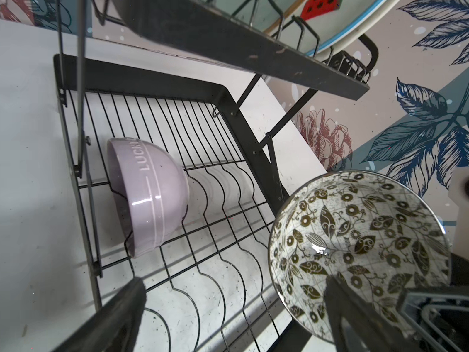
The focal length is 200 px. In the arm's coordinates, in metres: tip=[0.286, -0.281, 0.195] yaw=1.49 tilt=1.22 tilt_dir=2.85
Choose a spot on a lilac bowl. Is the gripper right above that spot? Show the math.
Lilac bowl: pixel (146, 175)
Where the gripper would land: (147, 323)
Error right in the picture ~ -0.050 m
Error up in the picture ~ 0.084 m
Picture right, in the arm's axes = (cos(yaw), sin(yaw)) = (cos(1.49), sin(1.49)) = (0.081, 0.997)
Picture up, in the arm's axes = (-sin(yaw), cos(yaw)) = (-0.997, 0.081)
Move = error right * picture right + error up * picture up = -0.050 * (0.081, 0.997) + 0.084 * (-0.997, 0.081) = (-0.088, -0.043) m
Target = tip + move = (0.286, -0.281) + (-0.088, -0.043) = (0.198, -0.324) m
Length of the move = sqrt((-0.088)**2 + (-0.043)**2) = 0.098 m
Lined up (within 0.02 m)? 0.098 >= 0.02, so no
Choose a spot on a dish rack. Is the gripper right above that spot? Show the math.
Dish rack: pixel (215, 306)
Where the gripper would land: (147, 323)
Error right in the picture ~ 0.077 m
Error up in the picture ~ 0.019 m
Picture right, in the arm's axes = (cos(yaw), sin(yaw)) = (cos(1.49), sin(1.49)) = (0.081, 0.997)
Picture up, in the arm's axes = (-sin(yaw), cos(yaw)) = (-0.997, 0.081)
Move = error right * picture right + error up * picture up = 0.077 * (0.081, 0.997) + 0.019 * (-0.997, 0.081) = (-0.013, 0.078) m
Target = tip + move = (0.286, -0.281) + (-0.013, 0.078) = (0.273, -0.203) m
Length of the move = sqrt((-0.013)**2 + 0.078**2) = 0.079 m
Lined up (within 0.02 m)? 0.079 >= 0.02, so no
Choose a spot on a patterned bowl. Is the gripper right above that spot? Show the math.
Patterned bowl: pixel (355, 228)
Where the gripper would land: (147, 323)
Error right in the picture ~ 0.129 m
Error up in the picture ~ 0.057 m
Picture right, in the arm's axes = (cos(yaw), sin(yaw)) = (cos(1.49), sin(1.49)) = (0.081, 0.997)
Picture up, in the arm's axes = (-sin(yaw), cos(yaw)) = (-0.997, 0.081)
Move = error right * picture right + error up * picture up = 0.129 * (0.081, 0.997) + 0.057 * (-0.997, 0.081) = (-0.046, 0.133) m
Target = tip + move = (0.286, -0.281) + (-0.046, 0.133) = (0.240, -0.148) m
Length of the move = sqrt((-0.046)**2 + 0.133**2) = 0.141 m
Lined up (within 0.02 m)? 0.141 >= 0.02, so no
